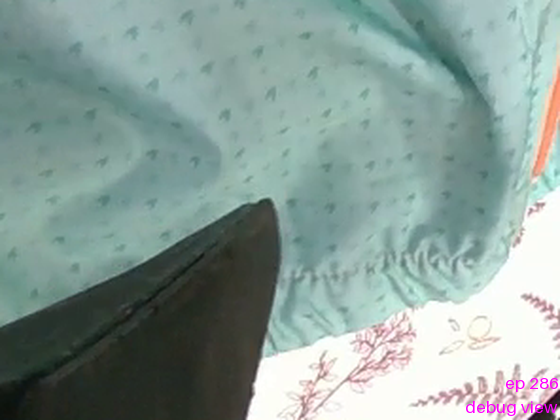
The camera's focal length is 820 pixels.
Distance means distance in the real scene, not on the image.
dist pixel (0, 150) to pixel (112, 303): 2.8 inches.
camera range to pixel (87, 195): 6.8 inches.
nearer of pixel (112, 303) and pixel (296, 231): Pixel (112, 303).
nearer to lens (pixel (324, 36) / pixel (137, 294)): Pixel (137, 294).
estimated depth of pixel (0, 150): 6.4 inches.
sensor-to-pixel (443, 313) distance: 8.8 inches.
